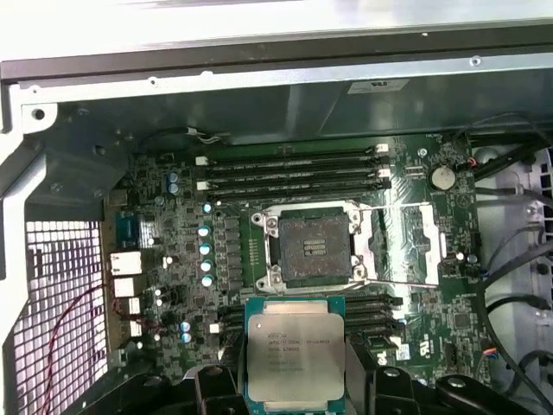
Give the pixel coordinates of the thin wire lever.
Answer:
(415, 284)

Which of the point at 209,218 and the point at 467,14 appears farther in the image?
the point at 209,218

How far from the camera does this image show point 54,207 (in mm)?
195

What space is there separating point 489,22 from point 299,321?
0.151m

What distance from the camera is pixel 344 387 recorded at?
0.150m

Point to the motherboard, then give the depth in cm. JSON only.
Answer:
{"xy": [163, 250], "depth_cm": 29.0}

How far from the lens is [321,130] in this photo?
0.868 ft

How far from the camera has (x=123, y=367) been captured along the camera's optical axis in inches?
10.33

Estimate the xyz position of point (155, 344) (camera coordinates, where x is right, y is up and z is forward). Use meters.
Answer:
(-0.100, -0.112, 0.287)

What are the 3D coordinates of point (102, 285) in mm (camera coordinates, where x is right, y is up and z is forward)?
(-127, -55, 251)

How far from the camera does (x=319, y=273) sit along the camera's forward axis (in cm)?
28.7

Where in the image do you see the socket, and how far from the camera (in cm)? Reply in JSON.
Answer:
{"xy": [313, 248], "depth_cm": 28.8}

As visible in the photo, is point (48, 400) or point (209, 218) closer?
point (48, 400)

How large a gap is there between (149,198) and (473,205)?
10.96 inches

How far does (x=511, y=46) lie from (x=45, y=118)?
20.1 centimetres

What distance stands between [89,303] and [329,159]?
8.35 inches

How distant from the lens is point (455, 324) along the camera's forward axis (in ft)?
0.954

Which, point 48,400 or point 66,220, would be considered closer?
point 48,400

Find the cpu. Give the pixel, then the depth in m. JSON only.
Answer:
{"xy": [295, 354], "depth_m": 0.149}

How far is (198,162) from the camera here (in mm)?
273

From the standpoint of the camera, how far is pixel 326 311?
15.2 centimetres
